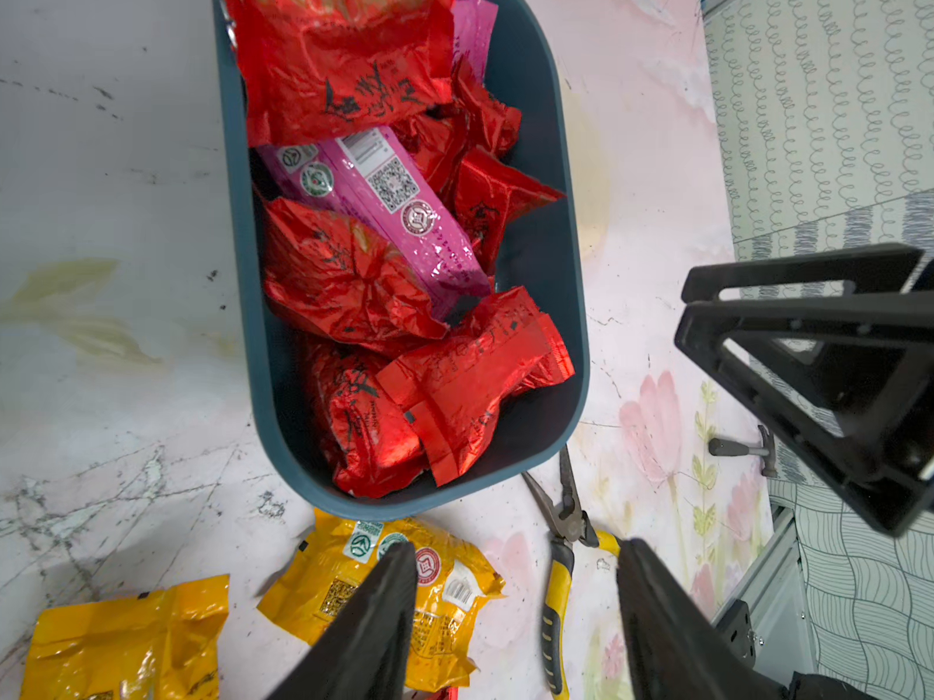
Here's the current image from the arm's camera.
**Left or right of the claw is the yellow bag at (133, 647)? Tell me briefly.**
The yellow bag at (133, 647) lies to the gripper's left.

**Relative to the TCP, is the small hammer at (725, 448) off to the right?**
yes

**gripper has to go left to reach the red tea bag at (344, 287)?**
yes

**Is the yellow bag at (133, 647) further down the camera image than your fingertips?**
Yes.

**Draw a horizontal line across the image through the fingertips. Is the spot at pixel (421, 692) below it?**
Yes.

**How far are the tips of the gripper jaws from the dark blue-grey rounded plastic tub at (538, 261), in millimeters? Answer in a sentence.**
The separation between the fingertips and the dark blue-grey rounded plastic tub at (538, 261) measures 180 millimeters.

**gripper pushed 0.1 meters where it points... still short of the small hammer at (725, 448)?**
yes

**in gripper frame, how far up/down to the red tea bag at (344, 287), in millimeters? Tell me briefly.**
You'd move 35 millimeters up.

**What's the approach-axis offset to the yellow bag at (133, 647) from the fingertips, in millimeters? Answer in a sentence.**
Measured along the approach axis, the fingertips are short of the yellow bag at (133, 647) by 10 millimeters.

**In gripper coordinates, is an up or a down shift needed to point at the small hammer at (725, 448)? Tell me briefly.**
It's down.

